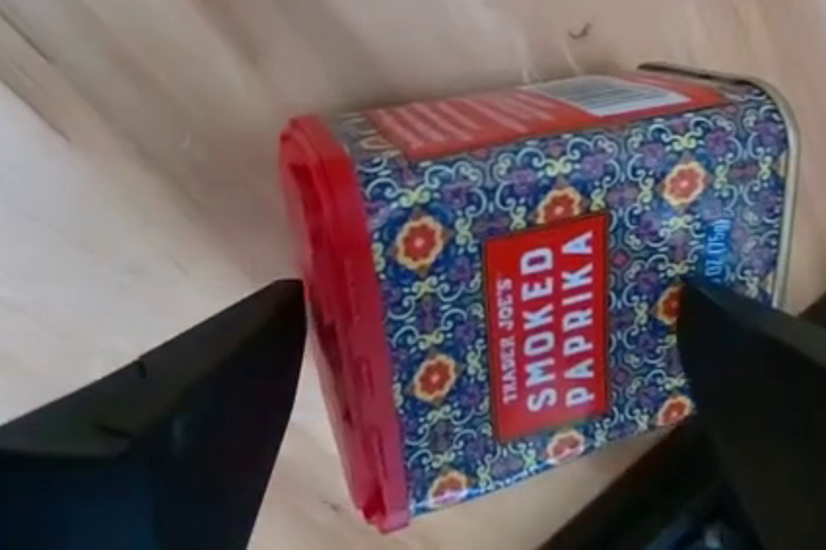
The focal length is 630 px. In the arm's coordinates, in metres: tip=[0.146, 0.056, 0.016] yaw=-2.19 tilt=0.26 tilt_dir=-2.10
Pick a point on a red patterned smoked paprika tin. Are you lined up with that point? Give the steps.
Red patterned smoked paprika tin: pixel (550, 288)
Going straight down, the gripper lands at: (502, 307)
Error right in the image: about 0.003 m
Error up in the image: about 0.010 m
Image right, in the arm's axes = (cos(yaw), sin(yaw)) = (cos(-2.19), sin(-2.19)) = (-0.580, -0.814)
Image up, in the arm's axes = (-sin(yaw), cos(yaw)) = (0.814, -0.580)
Move = error right * image right + error up * image up = 0.003 * (-0.580, -0.814) + 0.010 * (0.814, -0.580) = (0.006, -0.008) m
New position = tip + move = (0.146, 0.056) + (0.006, -0.008) = (0.152, 0.048) m
Length of the move = sqrt(0.006^2 + (-0.008)^2) = 0.010 m
Lined up (within 0.02 m)? 0.010 < 0.02, so yes
